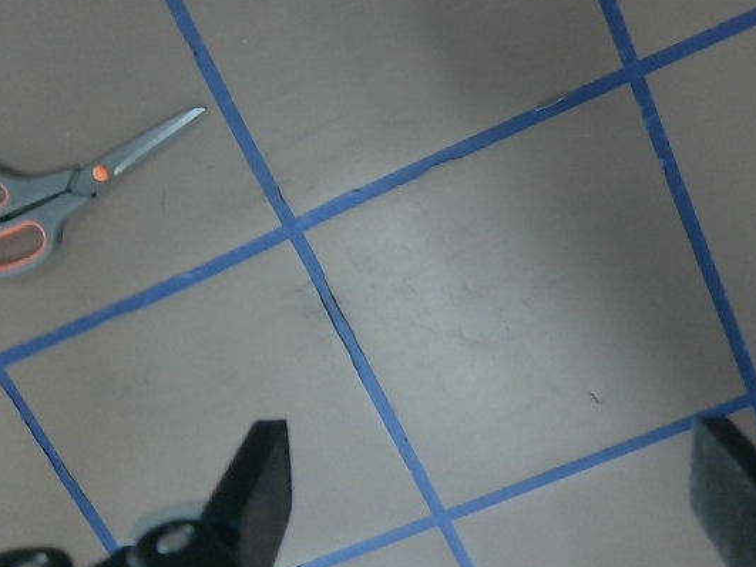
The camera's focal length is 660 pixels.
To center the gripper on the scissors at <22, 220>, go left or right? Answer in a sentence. To bring the tool in line with the scissors at <22, 220>, nudge it left.
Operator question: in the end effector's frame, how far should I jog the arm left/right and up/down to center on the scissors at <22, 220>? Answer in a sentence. To center the scissors at <22, 220> on the tool axis, the gripper moves 284 mm left and 43 mm up.
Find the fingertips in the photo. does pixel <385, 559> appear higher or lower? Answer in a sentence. Pixel <385, 559> is lower in the photo.
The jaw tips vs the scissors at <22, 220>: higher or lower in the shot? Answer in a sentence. In the shot, the jaw tips appear lower than the scissors at <22, 220>.
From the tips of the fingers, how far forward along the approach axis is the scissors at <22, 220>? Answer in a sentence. Ignoring sideways offset, the scissors at <22, 220> is ahead of the fingertips along the tool axis by 278 mm.
